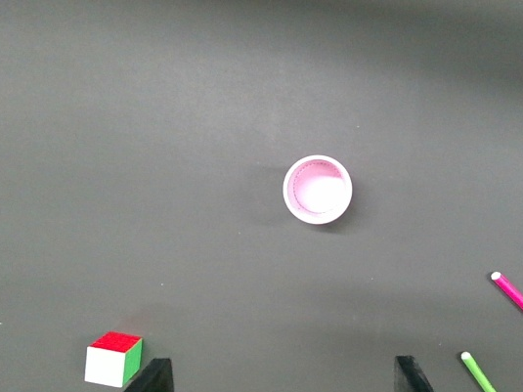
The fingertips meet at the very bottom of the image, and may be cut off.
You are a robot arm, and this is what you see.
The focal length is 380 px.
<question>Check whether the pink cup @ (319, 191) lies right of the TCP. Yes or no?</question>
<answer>Yes.</answer>
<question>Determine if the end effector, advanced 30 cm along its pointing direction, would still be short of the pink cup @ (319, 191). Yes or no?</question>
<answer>Yes.</answer>
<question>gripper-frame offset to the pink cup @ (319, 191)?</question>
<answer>Right: 2.5 cm, up: 9.8 cm, forward: 42.2 cm.</answer>
